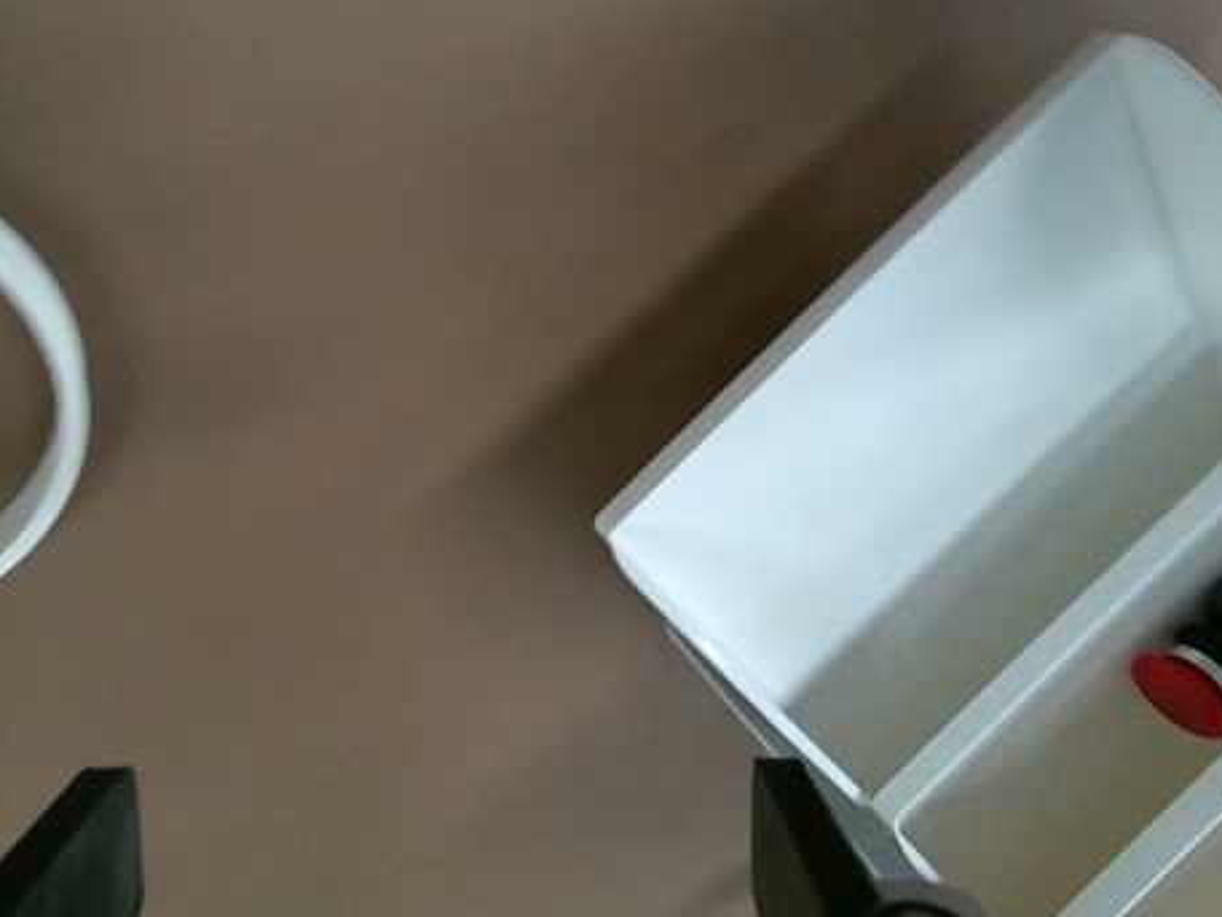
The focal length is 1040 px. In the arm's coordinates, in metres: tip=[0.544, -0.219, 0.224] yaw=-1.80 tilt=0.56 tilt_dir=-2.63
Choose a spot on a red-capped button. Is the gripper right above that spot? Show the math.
Red-capped button: pixel (1191, 701)
Spot straight below the gripper: (218, 282)
Offset right in the image ≈ 0.305 m
Offset up in the image ≈ -0.155 m
Image right, in the arm's axes = (cos(yaw), sin(yaw)) = (cos(-1.80), sin(-1.80)) = (-0.227, -0.974)
Image up, in the arm's axes = (-sin(yaw), cos(yaw)) = (0.974, -0.227)
Move = offset right × image right + offset up × image up = 0.305 × (-0.227, -0.974) + (-0.155) × (0.974, -0.227) = (-0.220, -0.262) m
New position = tip + move = (0.544, -0.219) + (-0.220, -0.262) = (0.324, -0.481) m
Distance to move = √((-0.220)² + (-0.262)²) = 0.342 m
Lined up (within 0.02 m)? 0.342 ≥ 0.02, so no
